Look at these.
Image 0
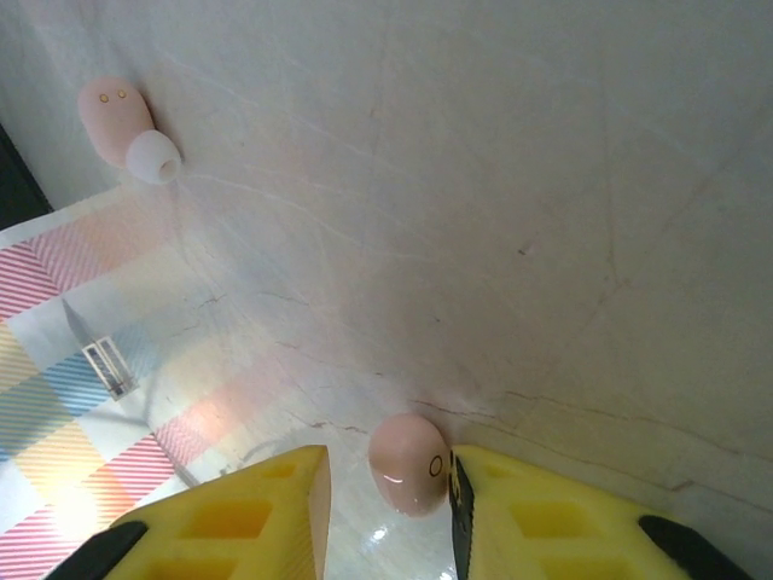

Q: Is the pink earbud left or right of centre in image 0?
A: left
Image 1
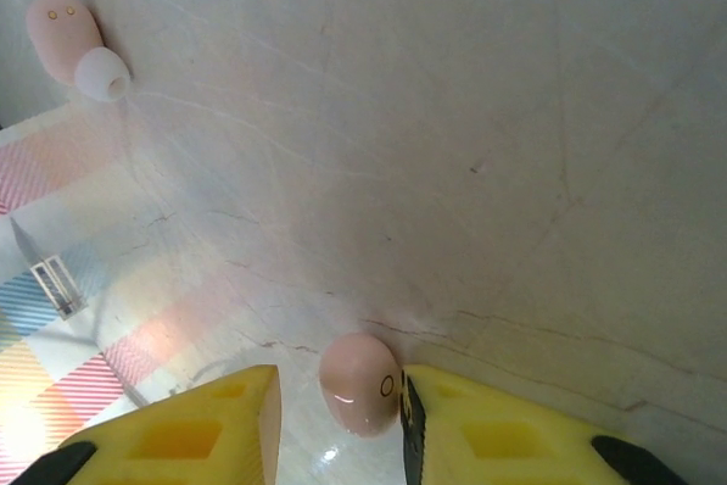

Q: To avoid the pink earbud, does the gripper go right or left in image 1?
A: right
